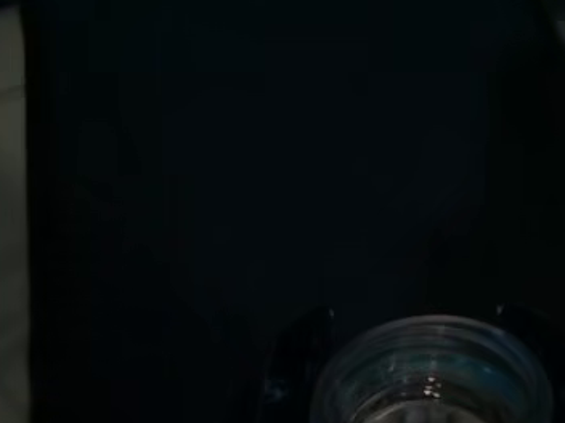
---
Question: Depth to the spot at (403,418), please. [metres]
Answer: 0.082

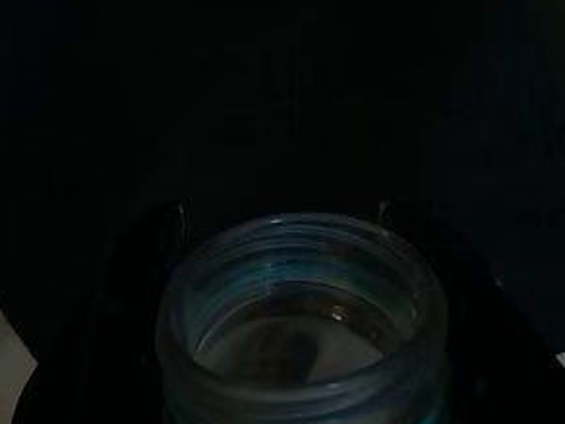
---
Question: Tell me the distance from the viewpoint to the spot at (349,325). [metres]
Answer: 0.084

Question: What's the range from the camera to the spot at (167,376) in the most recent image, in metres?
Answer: 0.071

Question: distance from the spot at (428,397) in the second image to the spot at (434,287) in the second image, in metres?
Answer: 0.011

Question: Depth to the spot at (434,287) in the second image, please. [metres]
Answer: 0.080

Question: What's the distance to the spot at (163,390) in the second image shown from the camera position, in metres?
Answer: 0.072

